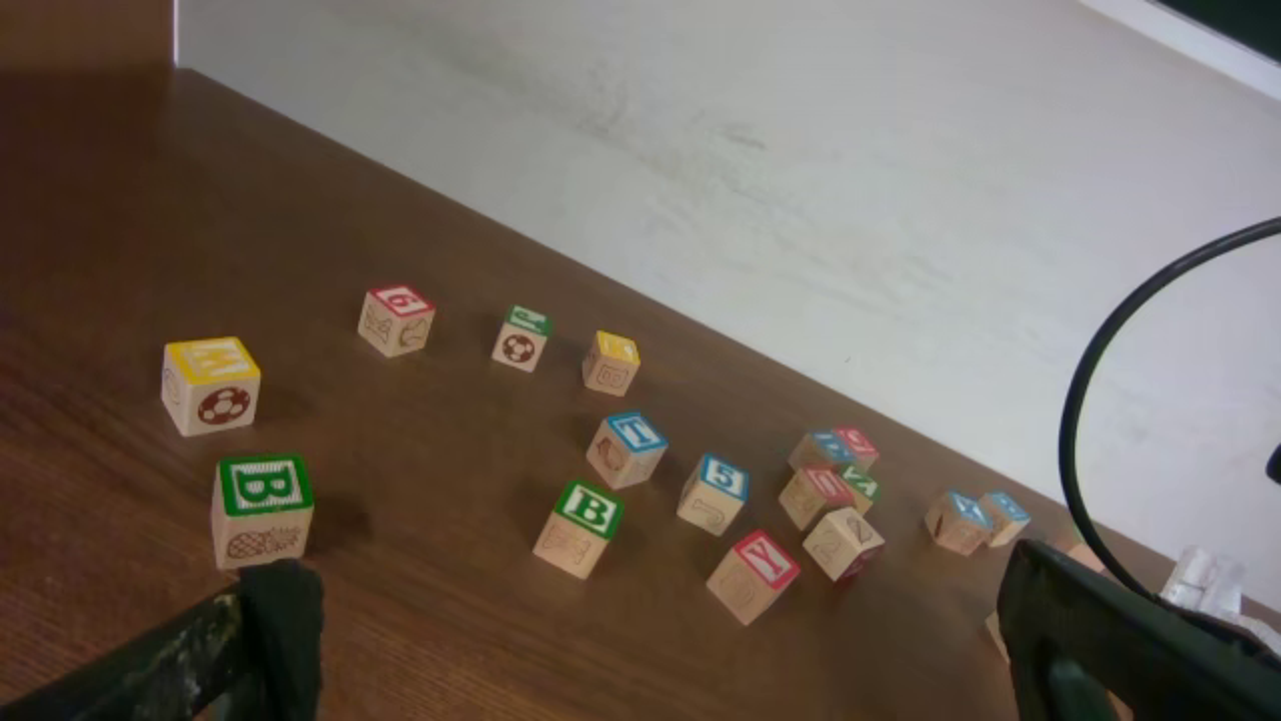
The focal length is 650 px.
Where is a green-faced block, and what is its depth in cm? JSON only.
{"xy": [265, 483], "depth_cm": 25.2}
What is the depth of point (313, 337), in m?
0.382
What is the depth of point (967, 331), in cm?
59.3
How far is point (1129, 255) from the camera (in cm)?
53.8
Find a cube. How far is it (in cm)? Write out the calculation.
Pixel: (211, 377)
Edge pixels: (164, 391), (259, 380)
Apparent size = √((259 - 164)² + (391 - 380)²) = 96 px
Actual size ≈ 4.1 cm
Distance from the camera = focal length · actual size / apparent size = 650 · 4.1 / 96 = 27.8 cm
